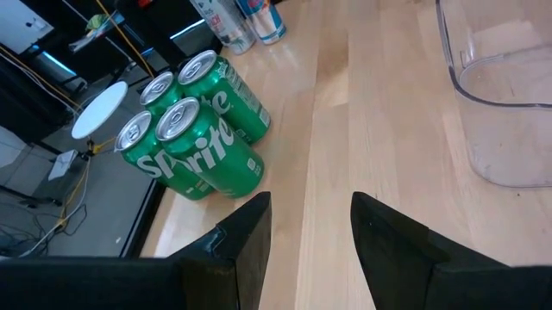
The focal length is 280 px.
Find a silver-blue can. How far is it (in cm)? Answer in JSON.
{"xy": [263, 24], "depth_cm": 50.7}
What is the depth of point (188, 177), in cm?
33.7
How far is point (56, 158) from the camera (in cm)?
346.9
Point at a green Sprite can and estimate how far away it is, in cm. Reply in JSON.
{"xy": [139, 146], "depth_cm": 29.8}
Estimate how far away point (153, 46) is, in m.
2.17
